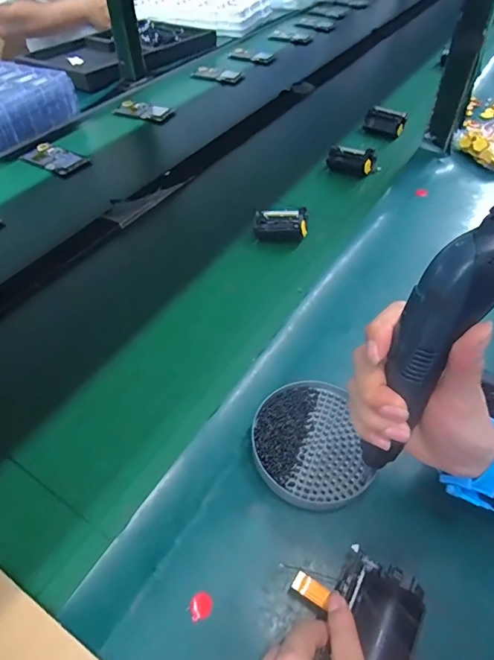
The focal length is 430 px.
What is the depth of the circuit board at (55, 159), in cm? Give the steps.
Edge pixels: (19, 158), (90, 164)
Actual span ≈ 12.6 cm
Apparent span = √((90 − 19)² + (164 − 158)²) = 71 px
Distance = focal length × actual span / apparent span = 430 × 12.6 / 71 = 76.3 cm
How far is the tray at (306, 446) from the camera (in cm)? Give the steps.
Edge pixels: (288, 384), (334, 509)
Actual span ≈ 12.1 cm
Apparent span = √((334 − 288)² + (509 − 384)²) = 133 px
Distance = focal length × actual span / apparent span = 430 × 12.1 / 133 = 39.1 cm
